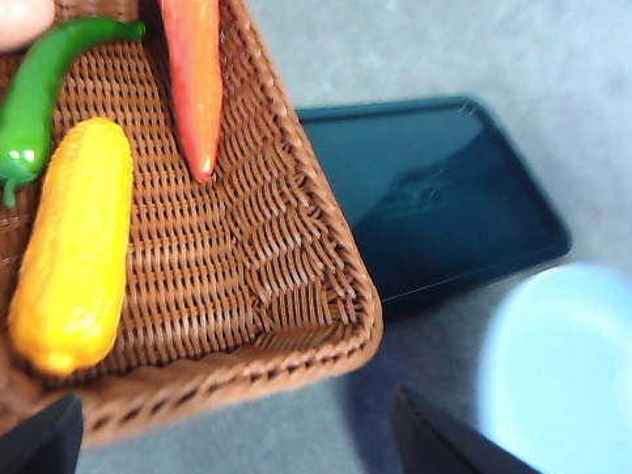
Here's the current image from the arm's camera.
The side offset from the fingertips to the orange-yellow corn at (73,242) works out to 74mm to the left.
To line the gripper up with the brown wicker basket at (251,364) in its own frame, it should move 4mm to the right and 60mm down.
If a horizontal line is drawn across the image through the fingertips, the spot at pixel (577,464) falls below it.
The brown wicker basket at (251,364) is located 135mm from the end effector's fingertips.
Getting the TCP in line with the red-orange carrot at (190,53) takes 31mm to the left and 65mm up.
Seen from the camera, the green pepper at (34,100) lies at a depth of 307mm.
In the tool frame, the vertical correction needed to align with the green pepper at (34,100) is 42mm up.
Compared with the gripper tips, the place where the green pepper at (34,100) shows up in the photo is higher.
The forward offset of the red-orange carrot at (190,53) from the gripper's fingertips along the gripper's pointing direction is 269mm.
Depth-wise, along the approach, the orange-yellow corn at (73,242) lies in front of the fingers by 143mm.
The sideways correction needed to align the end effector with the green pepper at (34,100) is 107mm to the left.
